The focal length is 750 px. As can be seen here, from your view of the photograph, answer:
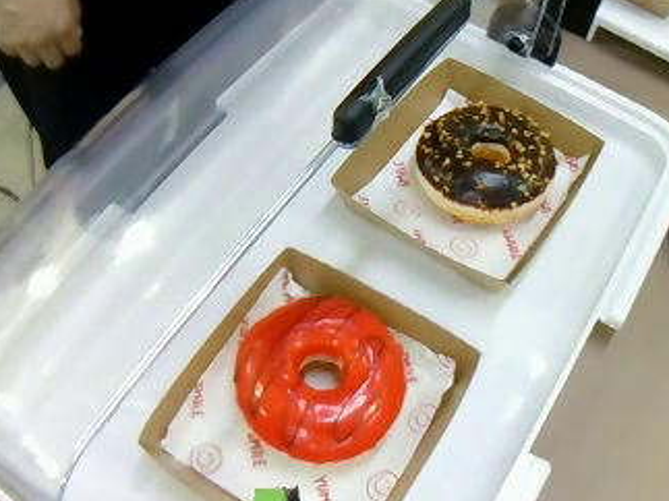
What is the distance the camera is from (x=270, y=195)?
1.623 feet

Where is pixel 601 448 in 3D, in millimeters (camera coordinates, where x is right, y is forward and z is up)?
(153, 406, -116)

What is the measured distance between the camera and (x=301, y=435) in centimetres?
37.3

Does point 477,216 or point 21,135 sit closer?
point 477,216

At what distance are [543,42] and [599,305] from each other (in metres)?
0.199

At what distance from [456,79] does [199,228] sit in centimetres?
21.0

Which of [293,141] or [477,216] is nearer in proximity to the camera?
[477,216]

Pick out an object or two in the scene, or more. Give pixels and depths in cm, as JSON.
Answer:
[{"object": "chocolate donut", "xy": [487, 162], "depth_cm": 47.8}, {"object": "red donut", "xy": [324, 375], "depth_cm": 39.9}]

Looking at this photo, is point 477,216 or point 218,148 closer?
point 477,216

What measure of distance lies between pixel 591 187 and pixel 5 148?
63.46 inches

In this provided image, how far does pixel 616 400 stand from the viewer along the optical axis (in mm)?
422

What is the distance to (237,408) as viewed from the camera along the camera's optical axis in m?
0.407

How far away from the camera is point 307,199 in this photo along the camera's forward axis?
491 millimetres

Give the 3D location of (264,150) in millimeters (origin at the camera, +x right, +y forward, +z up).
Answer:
(-49, 512, 69)

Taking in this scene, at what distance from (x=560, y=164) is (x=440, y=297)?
13.7 cm

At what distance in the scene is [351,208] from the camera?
471 millimetres

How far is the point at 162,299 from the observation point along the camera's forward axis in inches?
17.85

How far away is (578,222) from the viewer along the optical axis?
1.587ft
